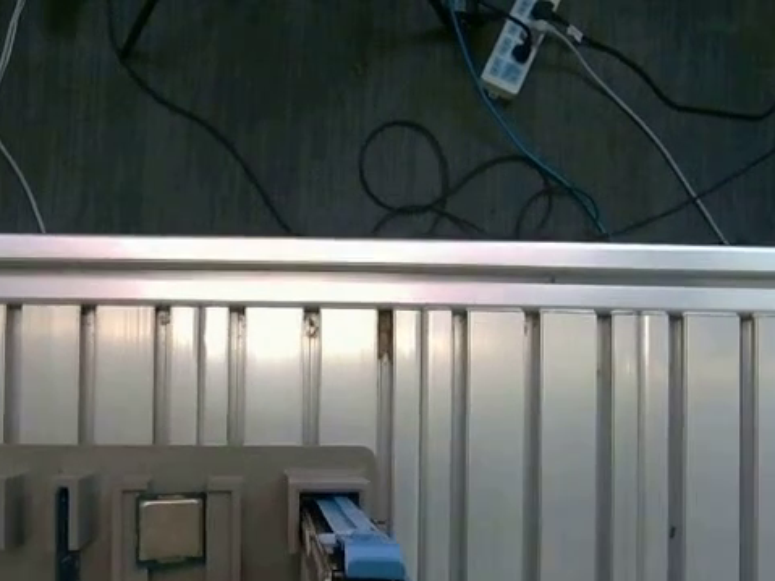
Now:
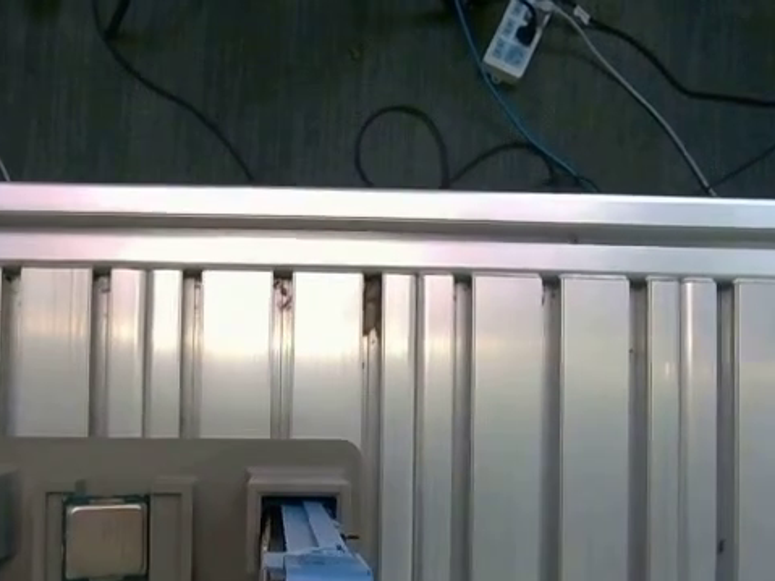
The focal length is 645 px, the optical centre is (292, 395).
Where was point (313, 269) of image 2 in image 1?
[336, 305]
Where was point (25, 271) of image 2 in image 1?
[99, 308]
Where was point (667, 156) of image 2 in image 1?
[656, 168]
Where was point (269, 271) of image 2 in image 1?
[300, 307]
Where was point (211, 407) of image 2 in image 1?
[253, 418]
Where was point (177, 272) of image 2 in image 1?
[224, 308]
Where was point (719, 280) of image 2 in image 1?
[671, 313]
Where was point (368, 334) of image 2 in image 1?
[381, 358]
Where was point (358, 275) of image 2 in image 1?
[373, 310]
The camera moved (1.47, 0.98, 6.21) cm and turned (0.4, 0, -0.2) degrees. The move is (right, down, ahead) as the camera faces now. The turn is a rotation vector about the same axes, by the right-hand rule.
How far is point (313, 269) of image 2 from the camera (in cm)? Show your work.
In image 1: (336, 305)
Lens distortion: small
Corrected for the turn = (336, 305) rotated by (-0.4, 0, 0.2) degrees = (336, 310)
Parallax in y = 310 − 269 = 41 px
Pixels from centre = 310 − 395 = -85 px
Depth = (focal length × move down − pixels from centre × move ahead) ÷ parallax = (645 × 0.98 − (-85) × 6.21) ÷ 41 = (632.1 − (-527.85)) ÷ 41 = 1159.95 ÷ 41 = 28.3 cm
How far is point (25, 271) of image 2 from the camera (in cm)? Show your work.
In image 1: (99, 308)
Lens distortion: small
Corrected for the turn = (99, 308) rotated by (-0.4, 0, 0.2) degrees = (99, 312)
Parallax in x = 99 − 25 = 74 px
Pixels from centre = 99 − 292 = -193 px
Depth = (focal length × move right − pixels from centre × move ahead) ÷ parallax = (645 × 1.47 − (-193) × 6.21) ÷ 74 = (948.15 − (-1198.53)) ÷ 74 = 2146.68 ÷ 74 = 29.0 cm
